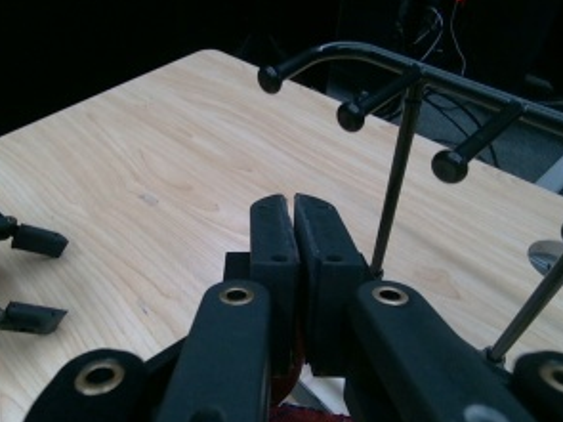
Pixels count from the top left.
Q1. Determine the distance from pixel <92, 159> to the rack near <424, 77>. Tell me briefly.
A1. Around 38.2cm, point to point.

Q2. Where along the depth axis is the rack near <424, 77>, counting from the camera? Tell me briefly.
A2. About 18.9cm.

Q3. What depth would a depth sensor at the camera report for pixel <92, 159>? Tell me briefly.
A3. Roughly 45.3cm from the viewpoint.

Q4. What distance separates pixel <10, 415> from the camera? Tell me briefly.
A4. 25.9cm.

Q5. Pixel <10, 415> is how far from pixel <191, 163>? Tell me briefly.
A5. About 27.7cm.

